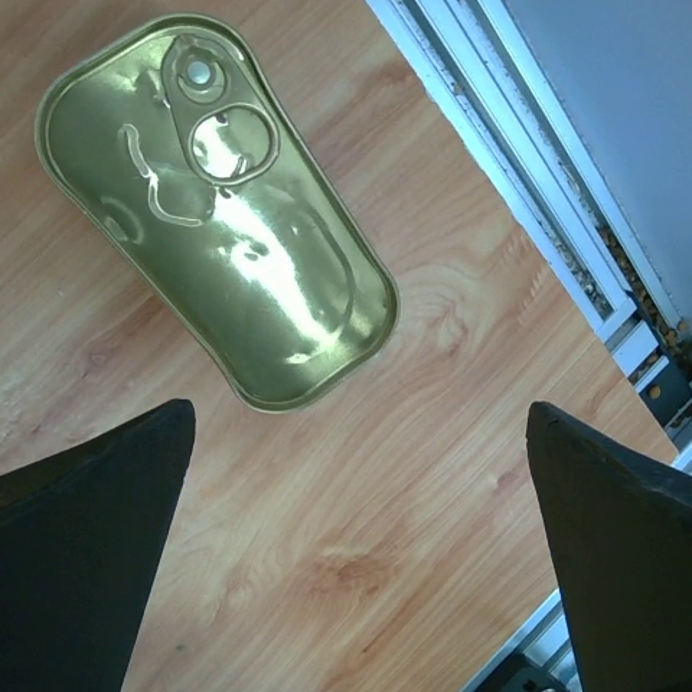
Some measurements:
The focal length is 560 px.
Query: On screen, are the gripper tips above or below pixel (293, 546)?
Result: above
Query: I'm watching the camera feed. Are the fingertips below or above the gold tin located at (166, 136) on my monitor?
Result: below
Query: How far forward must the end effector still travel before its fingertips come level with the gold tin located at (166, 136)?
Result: 4 cm
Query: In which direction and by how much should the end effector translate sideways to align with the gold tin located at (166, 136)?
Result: left by 4 cm
